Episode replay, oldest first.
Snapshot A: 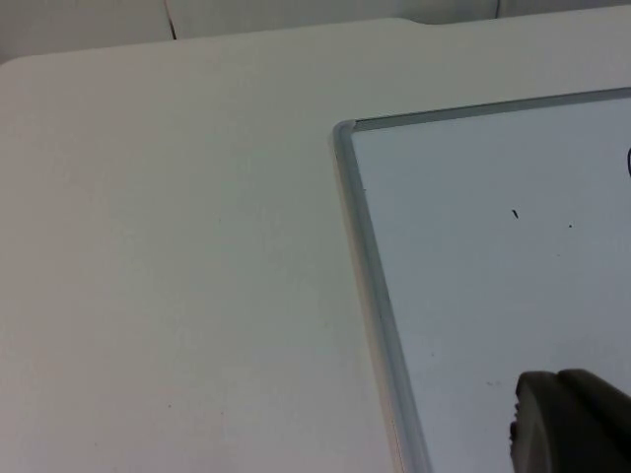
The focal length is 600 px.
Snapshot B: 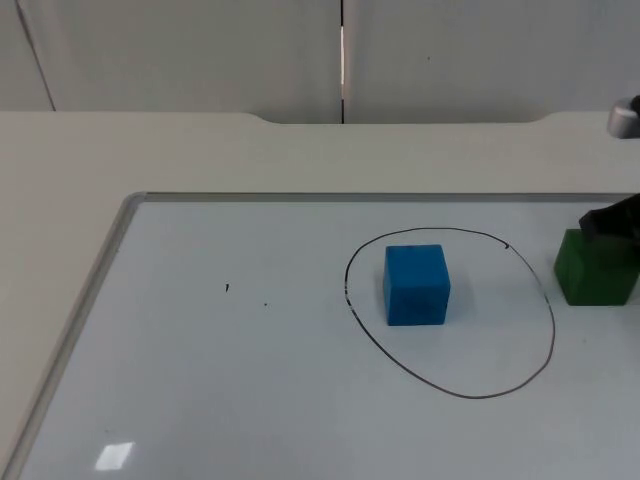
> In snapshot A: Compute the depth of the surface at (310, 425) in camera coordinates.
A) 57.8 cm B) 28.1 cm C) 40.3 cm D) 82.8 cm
C
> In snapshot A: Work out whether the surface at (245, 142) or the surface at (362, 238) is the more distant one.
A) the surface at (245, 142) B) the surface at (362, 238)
A
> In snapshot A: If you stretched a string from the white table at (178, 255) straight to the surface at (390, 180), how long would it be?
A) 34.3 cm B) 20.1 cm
B
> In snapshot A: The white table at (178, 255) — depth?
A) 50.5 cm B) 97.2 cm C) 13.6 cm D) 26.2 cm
A
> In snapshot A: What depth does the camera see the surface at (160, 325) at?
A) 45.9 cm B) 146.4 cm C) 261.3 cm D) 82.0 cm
A
